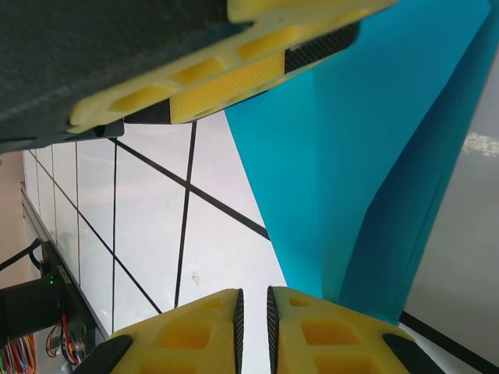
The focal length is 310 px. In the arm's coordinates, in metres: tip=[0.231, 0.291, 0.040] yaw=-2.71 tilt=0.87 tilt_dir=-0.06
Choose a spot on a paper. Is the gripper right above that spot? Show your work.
Paper: pixel (366, 156)
Spot straight below the gripper: (308, 279)
Offset right in the image ~ 0.021 m
Offset up in the image ~ 0.044 m
Image right, in the arm's axes = (cos(yaw), sin(yaw)) = (cos(-2.71), sin(-2.71)) = (-0.908, -0.418)
Image up, in the arm's axes = (-sin(yaw), cos(yaw)) = (0.418, -0.908)
Move = offset right * image right + offset up * image up = 0.021 * (-0.908, -0.418) + 0.044 * (0.418, -0.908) = (-0.001, -0.049) m
Goal = tip + move = (0.231, 0.291) + (-0.001, -0.049) = (0.230, 0.242) m
Length of the move = sqrt((-0.001)**2 + (-0.049)**2) = 0.049 m
Lined up (within 0.02 m)? 0.049 >= 0.02, so no
